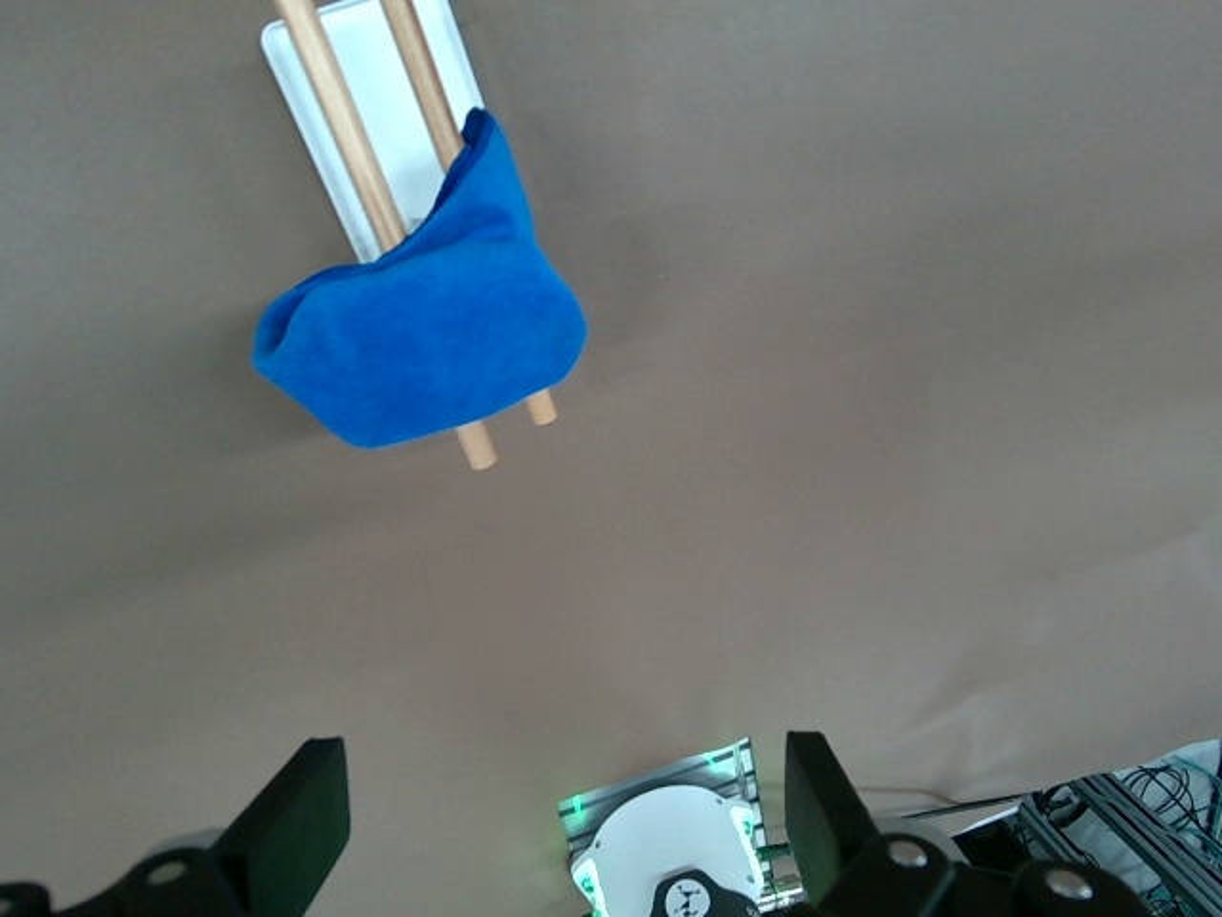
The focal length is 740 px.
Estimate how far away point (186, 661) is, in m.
0.548
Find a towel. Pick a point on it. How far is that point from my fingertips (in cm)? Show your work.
Where the fingertips would meet: at (570, 746), depth ≈ 16.4 cm
Towel: at (422, 335), depth ≈ 33.4 cm
Forward = object depth − fingertip depth = 33.4 − 16.4 = 17.0 cm
Right of the fingertips ≈ -7.7 cm
Down from the fingertips ≈ -12.2 cm
Distance = √(forward² + right² + down²) = √(17.0² + (-7.7)² + (-12.2)²) = 22.3 cm
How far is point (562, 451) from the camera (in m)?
0.554
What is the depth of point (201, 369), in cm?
47.3
